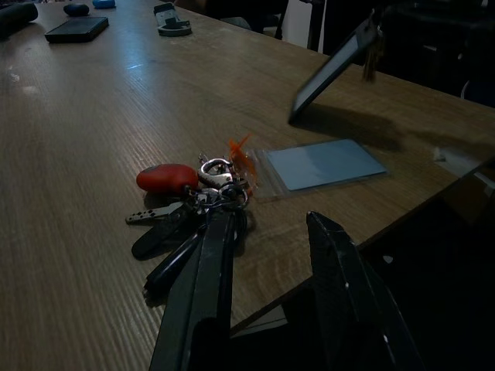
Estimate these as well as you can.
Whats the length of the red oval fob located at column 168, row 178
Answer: approximately 44 mm
